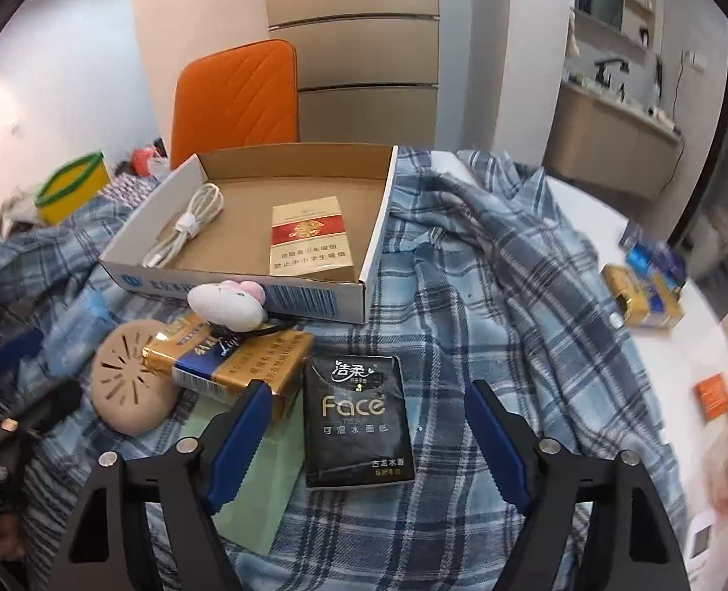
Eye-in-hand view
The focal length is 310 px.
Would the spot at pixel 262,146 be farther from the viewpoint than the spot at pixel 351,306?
Yes.

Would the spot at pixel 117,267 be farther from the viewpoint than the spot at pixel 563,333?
Yes.

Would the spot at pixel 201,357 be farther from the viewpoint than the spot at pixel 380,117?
No.

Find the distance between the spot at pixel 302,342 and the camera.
158mm, roughly.

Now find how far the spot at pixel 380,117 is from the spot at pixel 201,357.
About 979mm apart.

